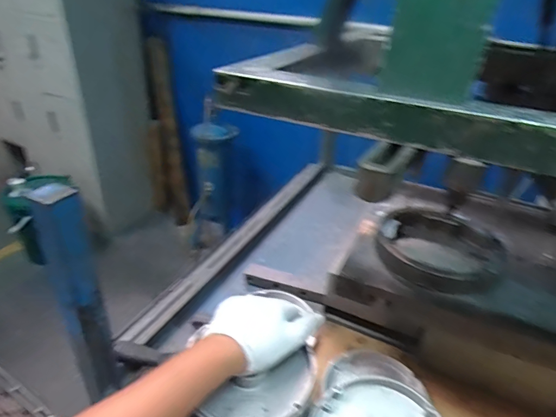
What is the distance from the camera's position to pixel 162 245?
2039 mm

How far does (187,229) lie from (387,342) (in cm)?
154.5

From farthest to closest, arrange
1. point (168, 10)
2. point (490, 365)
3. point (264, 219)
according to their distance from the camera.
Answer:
point (168, 10)
point (264, 219)
point (490, 365)

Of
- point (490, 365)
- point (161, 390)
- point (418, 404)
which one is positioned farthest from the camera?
point (490, 365)

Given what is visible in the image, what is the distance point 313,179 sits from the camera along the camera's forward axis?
134.3 cm

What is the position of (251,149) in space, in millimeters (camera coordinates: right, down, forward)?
(-124, -279, 1816)

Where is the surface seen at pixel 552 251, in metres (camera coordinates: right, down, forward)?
(0.372, 0.059, 0.531)

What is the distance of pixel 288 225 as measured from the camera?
45.49 inches

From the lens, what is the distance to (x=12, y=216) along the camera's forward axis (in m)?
1.70

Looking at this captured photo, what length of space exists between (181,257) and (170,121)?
2.516ft

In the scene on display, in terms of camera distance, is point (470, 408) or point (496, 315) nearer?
point (496, 315)

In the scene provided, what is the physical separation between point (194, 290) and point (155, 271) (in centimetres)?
126.4

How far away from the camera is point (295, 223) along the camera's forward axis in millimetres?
1172

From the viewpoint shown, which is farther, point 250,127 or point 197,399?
point 250,127

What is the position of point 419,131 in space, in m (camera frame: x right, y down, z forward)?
(0.112, -0.061, 0.307)

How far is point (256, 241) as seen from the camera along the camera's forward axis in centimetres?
105.1

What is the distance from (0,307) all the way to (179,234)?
2.706 feet

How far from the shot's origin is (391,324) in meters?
0.58

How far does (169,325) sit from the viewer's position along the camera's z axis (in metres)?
0.76

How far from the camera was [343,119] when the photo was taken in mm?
330

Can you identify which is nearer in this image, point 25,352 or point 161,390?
point 161,390

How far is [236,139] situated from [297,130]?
303 millimetres

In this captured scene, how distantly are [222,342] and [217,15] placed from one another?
1812 mm
